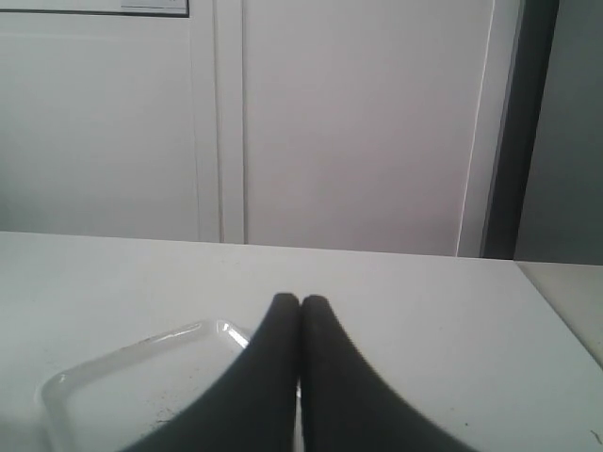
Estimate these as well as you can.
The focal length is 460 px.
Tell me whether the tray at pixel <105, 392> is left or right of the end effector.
Left, as far as I can tell.
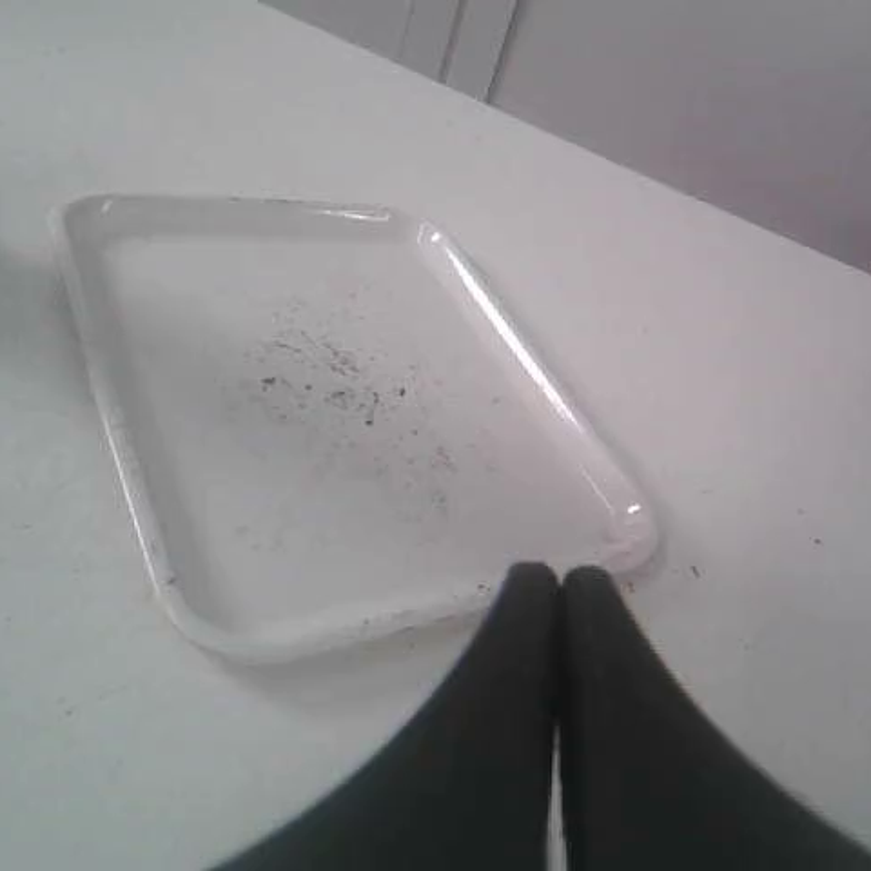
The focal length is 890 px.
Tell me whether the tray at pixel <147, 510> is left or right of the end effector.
Left, as far as I can tell.
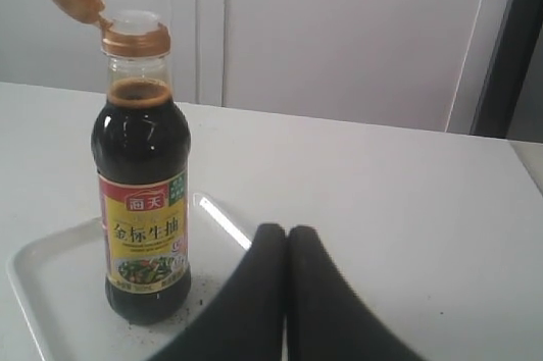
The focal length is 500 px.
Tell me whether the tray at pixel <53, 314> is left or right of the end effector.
Left, as far as I can tell.
